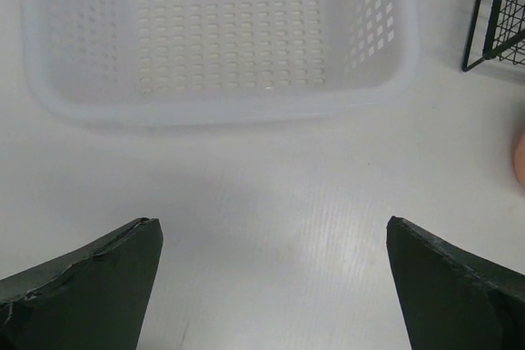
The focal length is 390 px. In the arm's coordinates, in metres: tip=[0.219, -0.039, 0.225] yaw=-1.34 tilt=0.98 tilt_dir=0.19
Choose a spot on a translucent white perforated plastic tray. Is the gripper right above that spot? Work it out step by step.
Translucent white perforated plastic tray: at (175, 40)
Where the gripper would land: (252, 224)
Offset right in the picture ≈ -0.074 m
Offset up in the picture ≈ 0.172 m
Picture right, in the arm's axes = (cos(yaw), sin(yaw)) = (cos(-1.34), sin(-1.34)) = (0.229, -0.973)
Picture up, in the arm's axes = (-sin(yaw), cos(yaw)) = (0.973, 0.229)
Move = offset right × picture right + offset up × picture up = -0.074 × (0.229, -0.973) + 0.172 × (0.973, 0.229) = (0.150, 0.111) m
New position = tip + move = (0.219, -0.039) + (0.150, 0.111) = (0.369, 0.072) m
Length of the move = √(0.150² + 0.111²) = 0.187 m
Lined up (within 0.02 m)? 0.187 ≥ 0.02, so no
